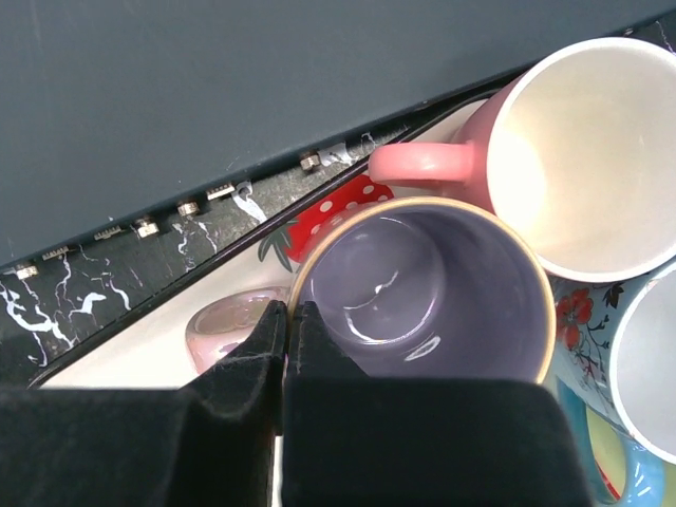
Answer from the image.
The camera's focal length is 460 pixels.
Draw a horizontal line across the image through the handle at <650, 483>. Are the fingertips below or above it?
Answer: Above.
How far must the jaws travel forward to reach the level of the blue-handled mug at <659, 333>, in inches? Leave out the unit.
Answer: 1.2
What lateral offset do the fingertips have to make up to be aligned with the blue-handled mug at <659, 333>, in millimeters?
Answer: 179 right
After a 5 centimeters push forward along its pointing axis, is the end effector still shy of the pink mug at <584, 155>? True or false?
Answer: True.
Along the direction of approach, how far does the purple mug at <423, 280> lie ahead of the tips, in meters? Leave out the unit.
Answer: 0.040
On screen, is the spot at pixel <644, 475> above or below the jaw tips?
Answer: Below.
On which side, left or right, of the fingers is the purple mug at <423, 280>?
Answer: right
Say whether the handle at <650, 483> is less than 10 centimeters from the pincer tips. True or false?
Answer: False.
